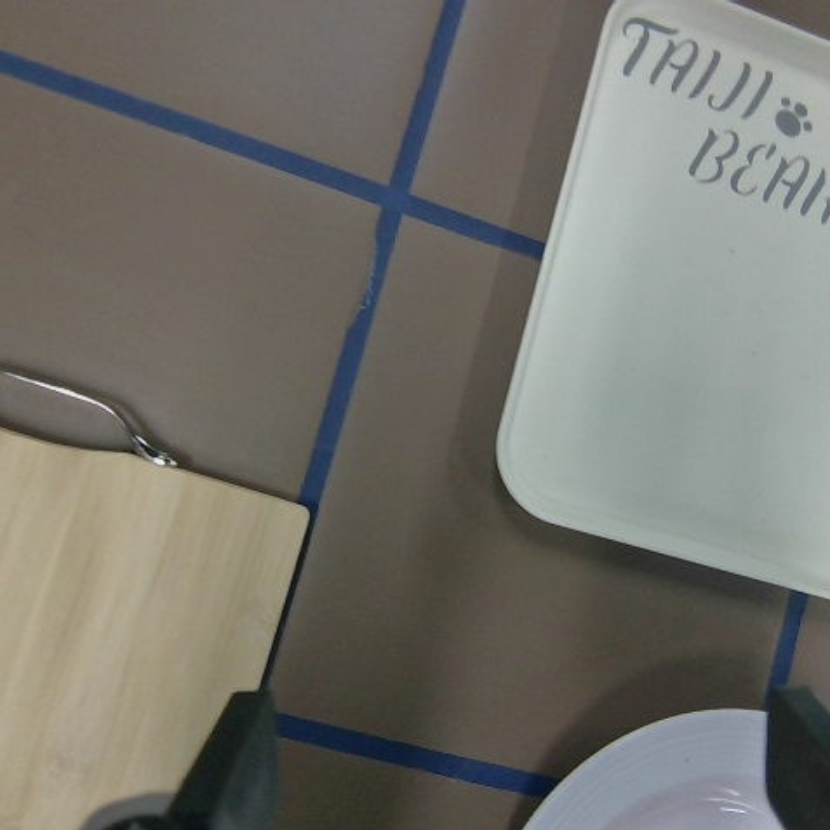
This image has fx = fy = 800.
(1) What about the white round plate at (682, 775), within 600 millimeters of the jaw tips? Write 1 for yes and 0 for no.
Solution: 1
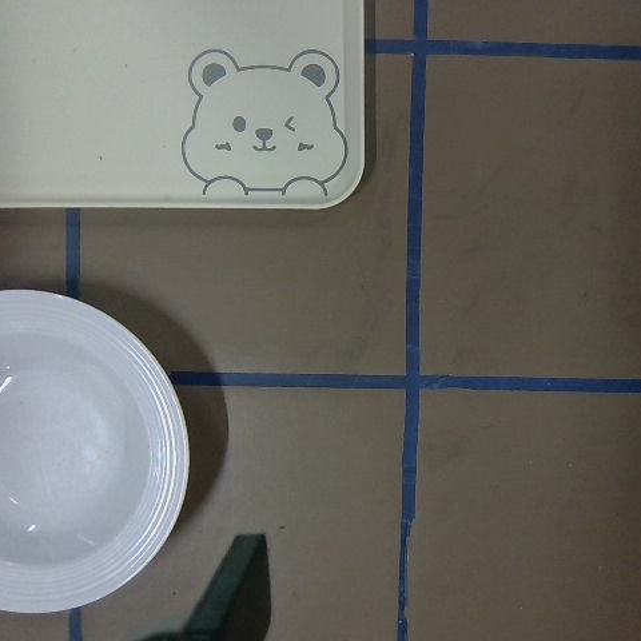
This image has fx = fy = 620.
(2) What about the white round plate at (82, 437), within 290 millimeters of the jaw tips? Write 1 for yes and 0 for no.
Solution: 0
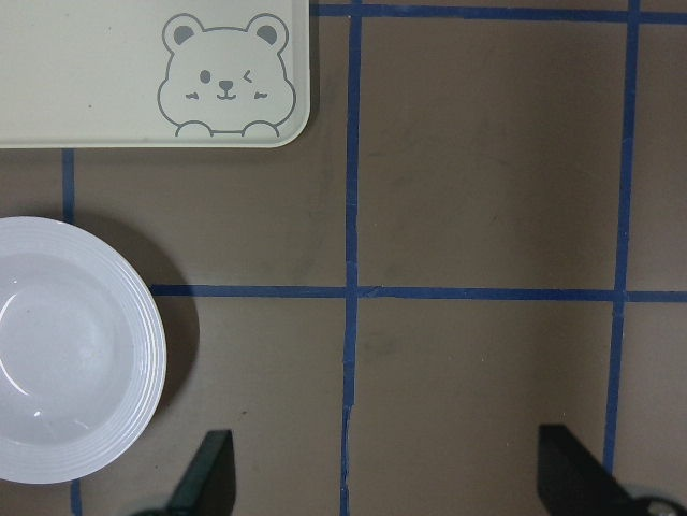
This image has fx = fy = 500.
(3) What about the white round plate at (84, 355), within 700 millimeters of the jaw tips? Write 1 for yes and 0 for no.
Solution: 1
